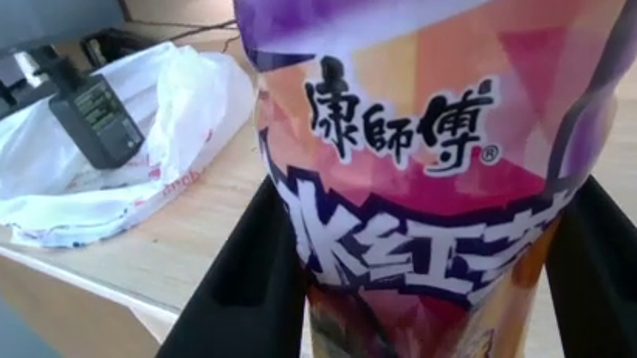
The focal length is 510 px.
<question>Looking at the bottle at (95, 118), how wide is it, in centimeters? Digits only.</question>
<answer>6.6</answer>
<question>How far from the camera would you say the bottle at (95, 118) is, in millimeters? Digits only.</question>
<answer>572</answer>
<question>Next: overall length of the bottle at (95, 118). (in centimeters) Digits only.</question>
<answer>13.3</answer>
